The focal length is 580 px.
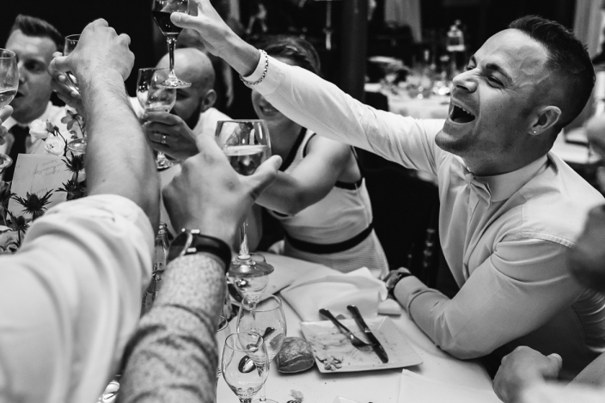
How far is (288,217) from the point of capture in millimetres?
2413

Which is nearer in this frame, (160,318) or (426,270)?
(160,318)

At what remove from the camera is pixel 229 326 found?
5.19 feet

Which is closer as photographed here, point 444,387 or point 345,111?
point 444,387

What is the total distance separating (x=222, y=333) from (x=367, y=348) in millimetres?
381

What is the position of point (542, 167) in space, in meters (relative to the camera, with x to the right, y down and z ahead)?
(0.73, -0.10, 1.79)

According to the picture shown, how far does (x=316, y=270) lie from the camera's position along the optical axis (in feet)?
6.49

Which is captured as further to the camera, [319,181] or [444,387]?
[319,181]

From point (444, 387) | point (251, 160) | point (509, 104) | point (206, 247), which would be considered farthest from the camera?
point (509, 104)

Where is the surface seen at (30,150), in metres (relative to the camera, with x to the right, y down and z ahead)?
(-1.05, -0.20, 2.21)

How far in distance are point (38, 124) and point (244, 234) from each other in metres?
0.75

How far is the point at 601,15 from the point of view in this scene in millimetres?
7751

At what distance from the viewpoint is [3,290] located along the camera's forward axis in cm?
60

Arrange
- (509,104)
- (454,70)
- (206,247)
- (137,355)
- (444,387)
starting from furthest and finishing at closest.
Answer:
(454,70) → (509,104) → (444,387) → (206,247) → (137,355)

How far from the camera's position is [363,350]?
4.93 feet

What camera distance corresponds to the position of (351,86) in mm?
5288

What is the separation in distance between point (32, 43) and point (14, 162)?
724 mm

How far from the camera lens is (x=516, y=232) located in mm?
1620

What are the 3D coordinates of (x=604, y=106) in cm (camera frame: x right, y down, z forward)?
(274, -87, 538)

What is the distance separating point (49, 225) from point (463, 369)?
1161 mm

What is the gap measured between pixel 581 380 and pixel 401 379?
0.41 m

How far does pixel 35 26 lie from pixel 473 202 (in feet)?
7.12

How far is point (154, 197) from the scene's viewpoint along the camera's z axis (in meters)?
0.87
